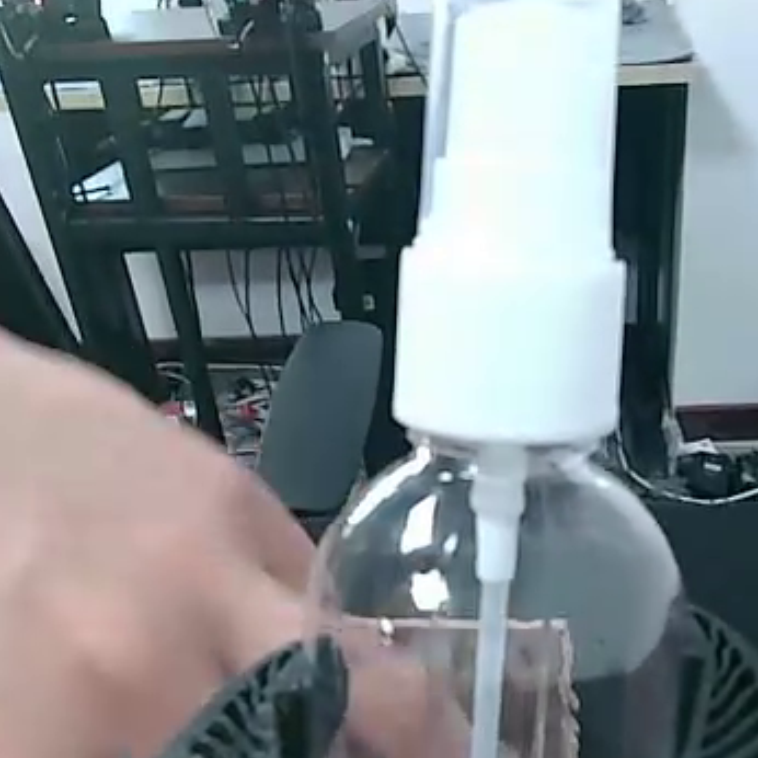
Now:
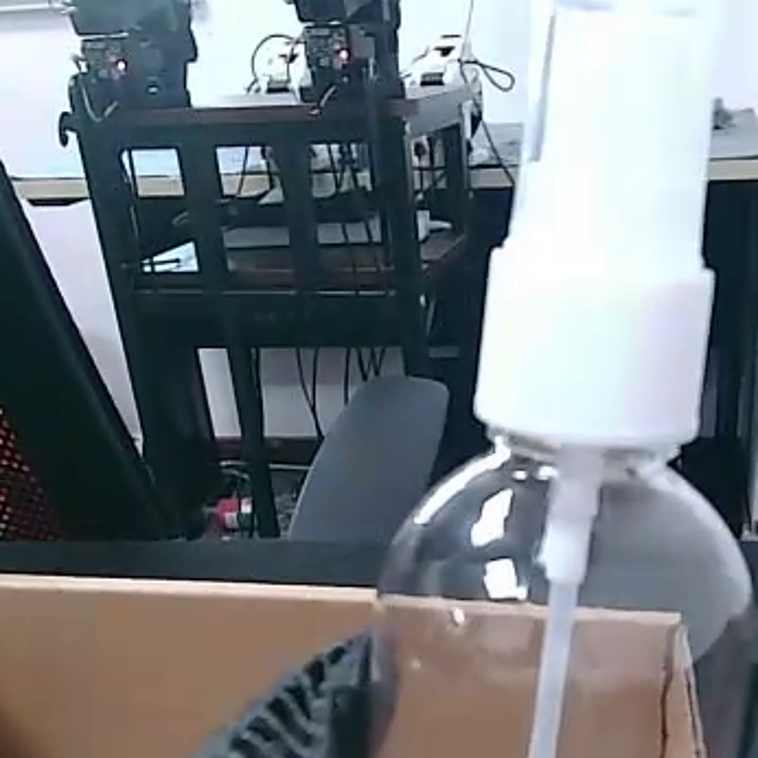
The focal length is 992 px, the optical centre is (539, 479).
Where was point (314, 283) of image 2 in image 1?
[243, 211]
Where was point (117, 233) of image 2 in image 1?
[45, 163]
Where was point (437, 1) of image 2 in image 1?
out of view
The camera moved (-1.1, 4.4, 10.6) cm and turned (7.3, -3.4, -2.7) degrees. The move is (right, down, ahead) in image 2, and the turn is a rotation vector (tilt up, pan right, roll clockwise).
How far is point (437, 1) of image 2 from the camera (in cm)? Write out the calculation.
Same point in image 1: out of view, so can't triangulate
Depth by eye: about 156.3 cm
